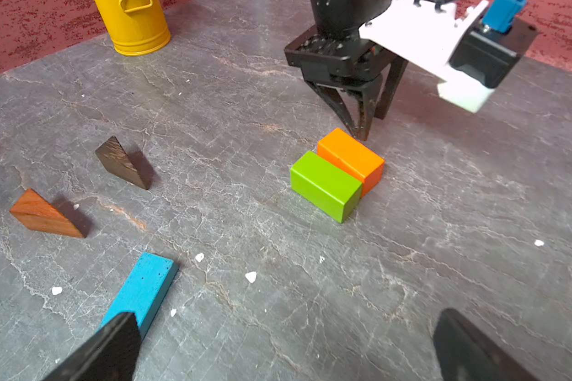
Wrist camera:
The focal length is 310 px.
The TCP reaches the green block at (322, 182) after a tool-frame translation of 3.3 cm right, 5.2 cm down and 17.2 cm forward.
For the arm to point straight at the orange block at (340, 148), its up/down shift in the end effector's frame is 3.8 cm down.
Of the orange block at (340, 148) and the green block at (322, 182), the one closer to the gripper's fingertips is the green block.
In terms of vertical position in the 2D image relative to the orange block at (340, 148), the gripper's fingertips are further down.
